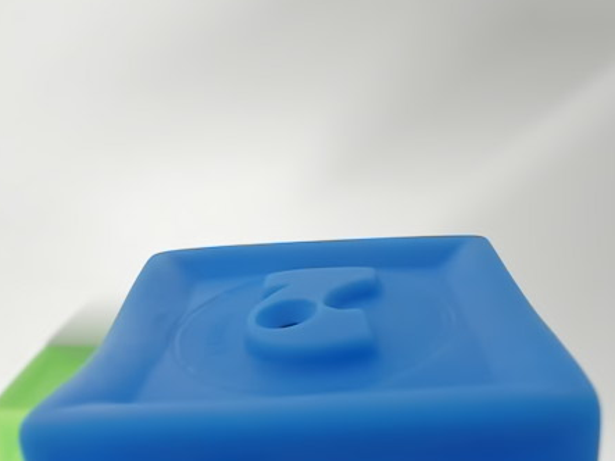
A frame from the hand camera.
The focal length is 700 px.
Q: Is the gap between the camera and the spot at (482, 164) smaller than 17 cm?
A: No
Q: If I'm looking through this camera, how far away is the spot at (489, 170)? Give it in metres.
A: 0.273
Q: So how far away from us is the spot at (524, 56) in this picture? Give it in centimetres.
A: 26.0
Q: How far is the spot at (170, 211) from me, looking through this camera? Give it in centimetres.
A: 28.5
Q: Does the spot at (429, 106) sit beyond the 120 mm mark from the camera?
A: Yes
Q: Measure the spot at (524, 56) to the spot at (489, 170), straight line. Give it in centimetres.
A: 4.4
